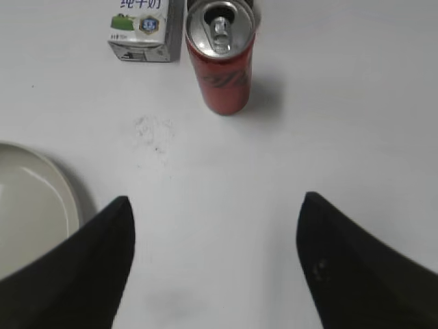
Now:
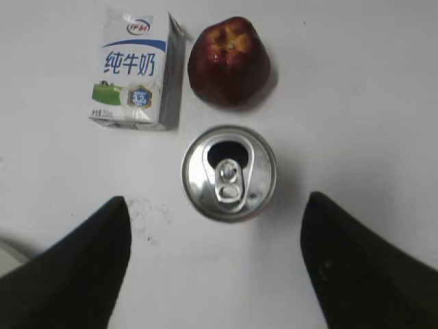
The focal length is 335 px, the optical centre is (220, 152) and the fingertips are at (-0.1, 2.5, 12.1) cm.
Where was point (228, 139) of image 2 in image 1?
[219, 6]
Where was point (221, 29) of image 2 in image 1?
out of view
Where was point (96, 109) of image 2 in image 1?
[114, 34]
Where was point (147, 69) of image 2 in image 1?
[155, 4]
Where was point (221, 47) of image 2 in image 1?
out of view
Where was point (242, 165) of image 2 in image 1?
[230, 21]
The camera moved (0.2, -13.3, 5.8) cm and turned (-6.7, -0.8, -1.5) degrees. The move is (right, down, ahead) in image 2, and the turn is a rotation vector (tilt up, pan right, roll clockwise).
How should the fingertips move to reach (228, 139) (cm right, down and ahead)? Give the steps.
Same point in image 1: (219, 6)
Lens distortion: small
Without the rotation = (219, 6) rotated by (6.7, 0.8, 1.5) degrees = (228, -43)
Parallax in y = -43 - 139 = -182 px
Pixels from centre = -43 - 152 = -195 px
Depth = (focal length · move down - pixels from centre · move ahead) / parallax = (335 · (-13.3) - (-195) · 5.8) / (-182) = (-4455.5 - (-1131)) / (-182) = -3324.5 / (-182) = 18.3 cm
Right of the camera = (x - centre x) · depth / focal length = (228 - 220) · 18.3 / 335 = 0.4 cm
Down from the camera = (y - centre y) · depth / focal length = (139 - 152) · 18.3 / 335 = -0.7 cm
From the fingertips = (right, down, depth) - fingertips = (0.4, -0.7, 18.3) - (-0.1, 2.5, 12.1) = (0.5, -3.2, 6.2) cm
Between the fingers? no
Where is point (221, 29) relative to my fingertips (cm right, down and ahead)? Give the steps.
Same point in image 1: out of view, so can't triangulate
Depth by eye ≈ 25.1 cm
Right of the camera = (x - centre x) · depth / focal length = (221 - 220) · 25.1 / 335 = 0.1 cm
Down from the camera = (y - centre y) · depth / focal length = (29 - 152) · 25.1 / 335 = -9.2 cm
From the fingertips = (right, down, depth) - fingertips = (0.1, -9.2, 25.1) - (-0.1, 2.5, 12.1) = (0.2, -11.7, 13.0) cm
Between the fingers? no
